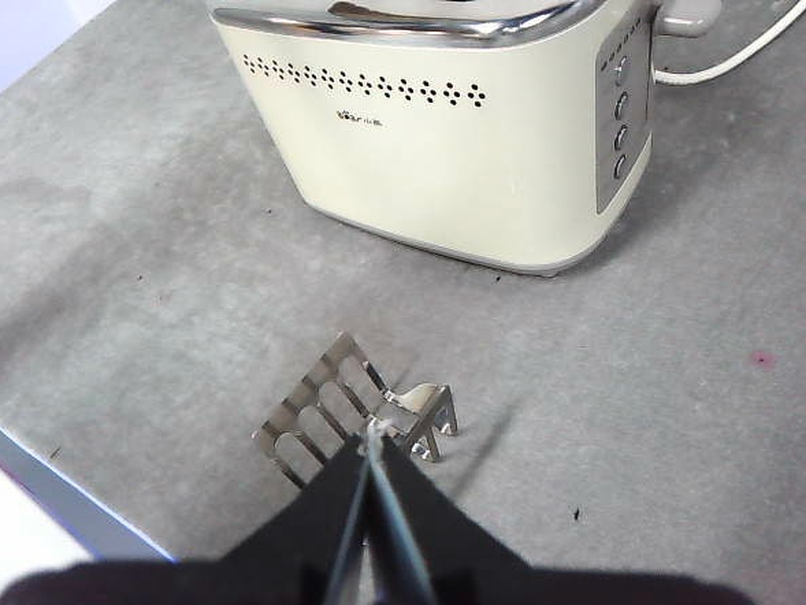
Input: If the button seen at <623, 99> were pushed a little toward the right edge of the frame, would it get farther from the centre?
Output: Yes.
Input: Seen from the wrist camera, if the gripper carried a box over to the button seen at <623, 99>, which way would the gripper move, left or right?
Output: Right.
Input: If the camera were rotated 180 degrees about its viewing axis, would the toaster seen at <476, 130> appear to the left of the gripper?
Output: Yes.
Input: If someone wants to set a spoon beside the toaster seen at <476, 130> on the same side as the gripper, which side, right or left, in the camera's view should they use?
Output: Left.
